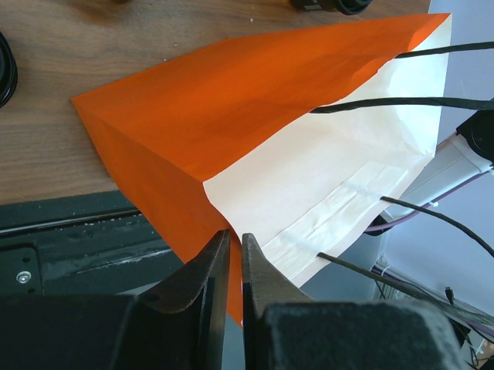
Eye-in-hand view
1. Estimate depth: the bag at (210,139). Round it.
0.16 m.
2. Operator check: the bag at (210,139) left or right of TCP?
Left.
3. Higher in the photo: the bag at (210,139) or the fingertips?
The bag at (210,139).
